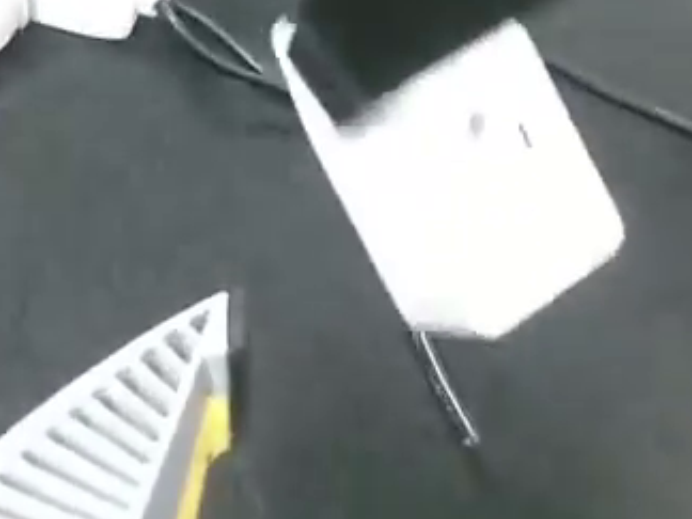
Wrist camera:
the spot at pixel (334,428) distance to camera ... 260 mm
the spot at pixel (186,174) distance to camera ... 293 mm
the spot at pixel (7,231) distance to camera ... 264 mm
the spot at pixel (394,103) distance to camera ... 134 mm
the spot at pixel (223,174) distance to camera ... 297 mm
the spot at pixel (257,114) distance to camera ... 316 mm
